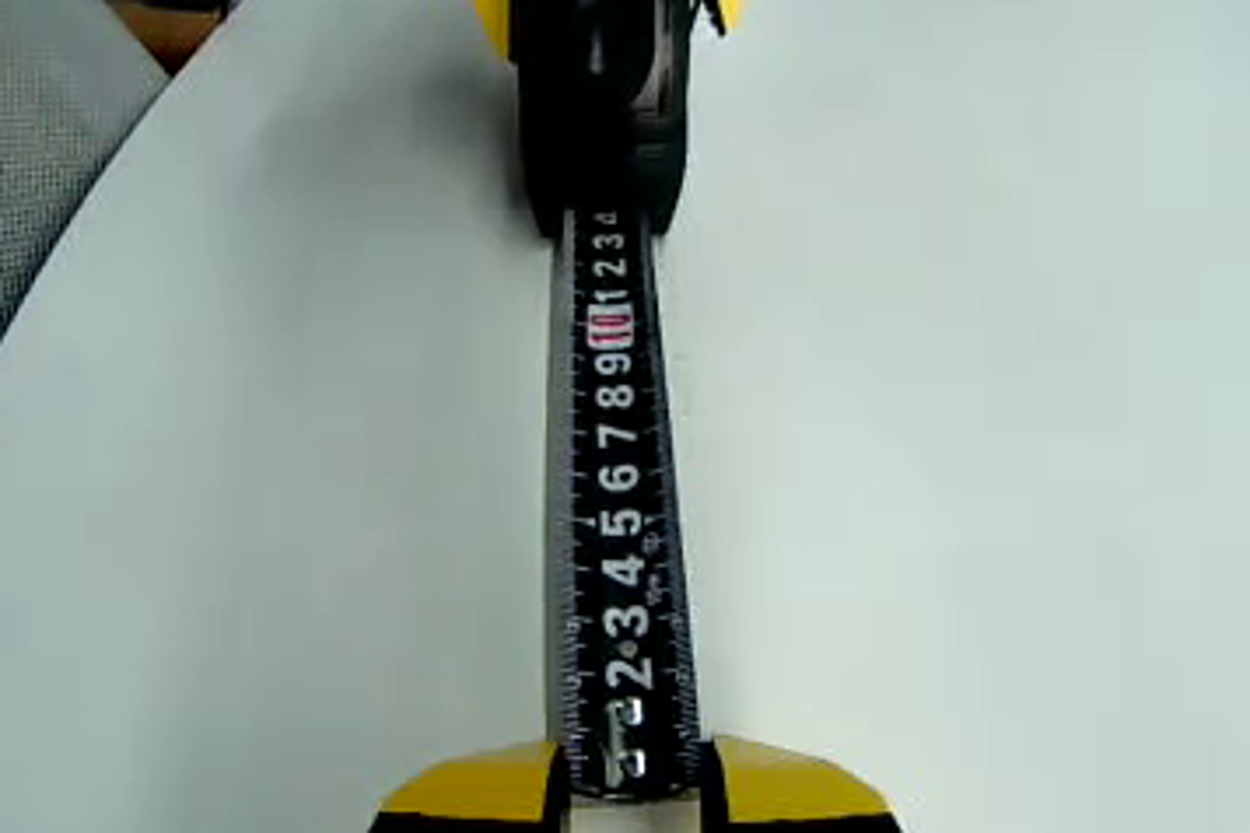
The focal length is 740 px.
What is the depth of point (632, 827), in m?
0.117
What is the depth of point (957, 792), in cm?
11.6
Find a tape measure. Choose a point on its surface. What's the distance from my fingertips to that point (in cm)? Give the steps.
Where the fingertips would meet: pixel (636, 736), depth ≈ 12.5 cm
Tape measure: pixel (625, 589), depth ≈ 12.8 cm
Ahead = object depth - fingertip depth = 12.8 - 12.5 = 0.3 cm
Right of the fingertips ≈ -0.2 cm
Down from the fingertips ≈ -2.8 cm
Total distance = √(ahead² + right² + down²) = √(0.3² + (-0.2)² + (-2.8)²) = 2.8 cm
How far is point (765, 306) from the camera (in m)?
0.189
